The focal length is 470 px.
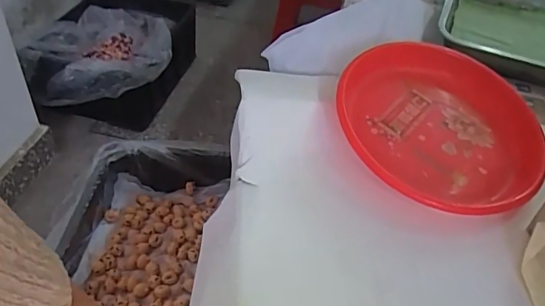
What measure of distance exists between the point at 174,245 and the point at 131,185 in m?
0.22

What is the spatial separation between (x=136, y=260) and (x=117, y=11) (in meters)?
1.32

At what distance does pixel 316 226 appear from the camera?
439mm

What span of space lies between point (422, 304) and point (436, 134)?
209 millimetres

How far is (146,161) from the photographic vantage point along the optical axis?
1.07 m

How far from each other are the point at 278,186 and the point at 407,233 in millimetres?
133

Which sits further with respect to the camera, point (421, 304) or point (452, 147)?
point (452, 147)

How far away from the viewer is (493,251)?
1.447 ft

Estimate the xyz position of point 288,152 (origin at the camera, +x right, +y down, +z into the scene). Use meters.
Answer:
(0.017, 0.000, 0.491)

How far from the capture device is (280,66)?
60.2cm

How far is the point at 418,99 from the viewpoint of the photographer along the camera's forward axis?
22.04 inches

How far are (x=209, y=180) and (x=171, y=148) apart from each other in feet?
0.38

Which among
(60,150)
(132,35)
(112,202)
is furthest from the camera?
(132,35)

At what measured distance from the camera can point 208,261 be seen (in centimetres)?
43.5

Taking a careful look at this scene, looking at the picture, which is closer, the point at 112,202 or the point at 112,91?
the point at 112,202

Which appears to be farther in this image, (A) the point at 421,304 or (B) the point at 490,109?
(B) the point at 490,109

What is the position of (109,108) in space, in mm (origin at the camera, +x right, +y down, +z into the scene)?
(-533, -146, 1510)

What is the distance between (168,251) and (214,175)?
198 millimetres

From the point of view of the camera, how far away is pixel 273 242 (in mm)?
432

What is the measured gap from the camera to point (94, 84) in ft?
4.68

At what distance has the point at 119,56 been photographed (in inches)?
70.23

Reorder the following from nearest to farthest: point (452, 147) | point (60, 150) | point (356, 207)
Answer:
point (356, 207) → point (452, 147) → point (60, 150)

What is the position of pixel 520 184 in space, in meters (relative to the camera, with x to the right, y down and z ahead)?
(0.261, 0.033, 0.495)
